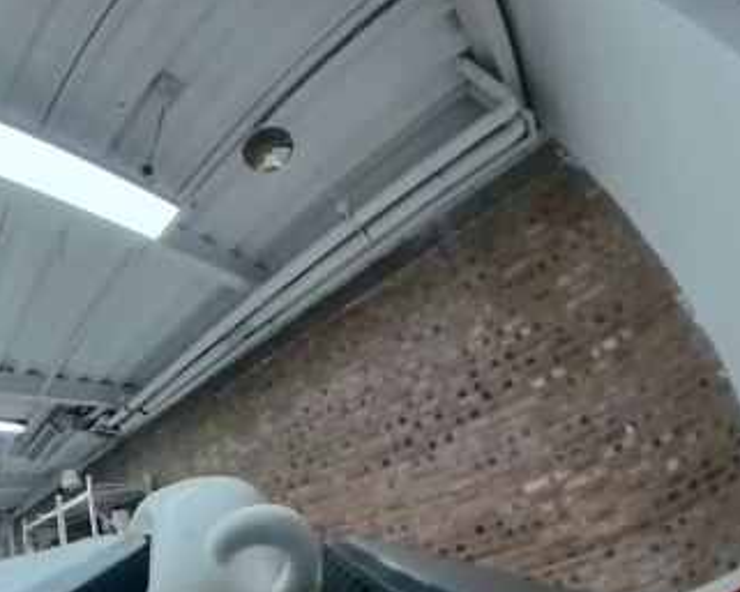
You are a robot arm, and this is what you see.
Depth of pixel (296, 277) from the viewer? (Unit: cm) ~194.0 cm
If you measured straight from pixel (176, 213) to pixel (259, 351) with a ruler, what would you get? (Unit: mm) ~1303 mm
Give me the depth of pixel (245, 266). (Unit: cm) ~207.2 cm
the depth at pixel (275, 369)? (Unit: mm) ~2208 mm
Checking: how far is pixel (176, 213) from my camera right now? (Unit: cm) ~124.3 cm
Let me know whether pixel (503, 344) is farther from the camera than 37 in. yes
